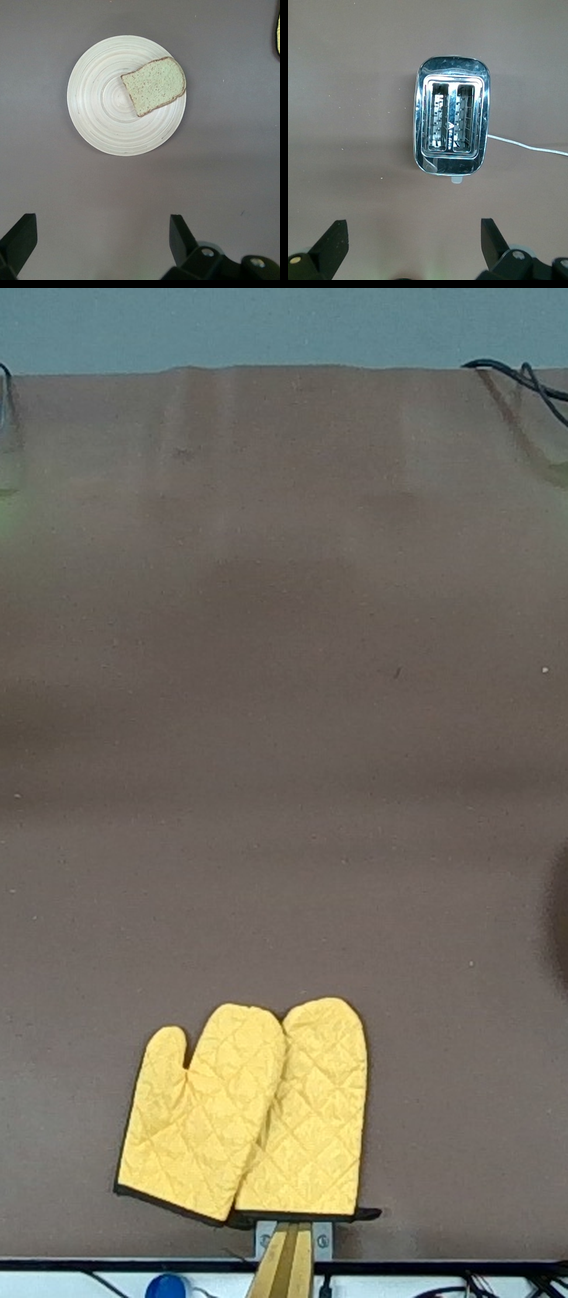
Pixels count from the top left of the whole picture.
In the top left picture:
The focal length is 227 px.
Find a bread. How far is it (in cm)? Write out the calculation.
Pixel: (154, 85)
Edges: (129, 97), (183, 71)
Span in the image = sqrt((183 - 129)^2 + (97 - 71)^2) = 60 px
Physical span: about 14.4 cm
Depth = focal length * physical span / span in the image = 227 * 14.4 / 60 = 54.5 cm
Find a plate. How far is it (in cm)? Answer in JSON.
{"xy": [104, 111], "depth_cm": 61.0}
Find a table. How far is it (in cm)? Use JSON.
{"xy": [104, 233], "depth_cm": 67.5}
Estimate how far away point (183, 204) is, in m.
0.651
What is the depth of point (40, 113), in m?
0.630
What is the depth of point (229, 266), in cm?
10.2
